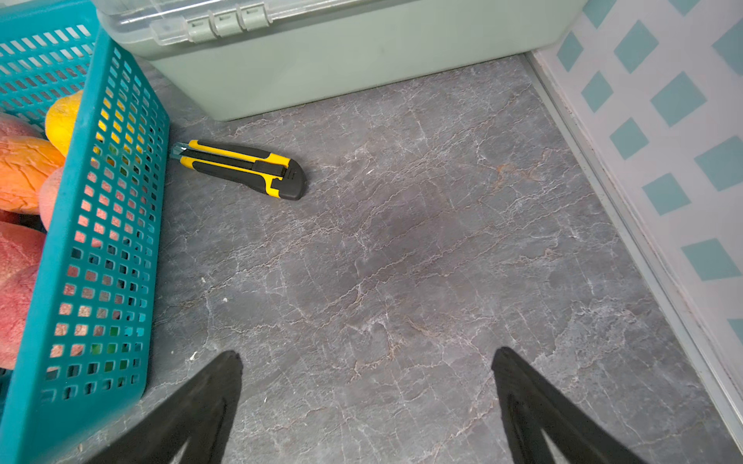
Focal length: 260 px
If I want the fingers aimed exactly at the teal basket at (x=78, y=377), how do I shift them without going forward? In cm, please.
left 17.4 centimeters / down 6.0 centimeters

Project the fingertip-to-teal basket at (x=78, y=377) vector onto the approach axis: how long is it? In cm, please.
3.8 centimeters

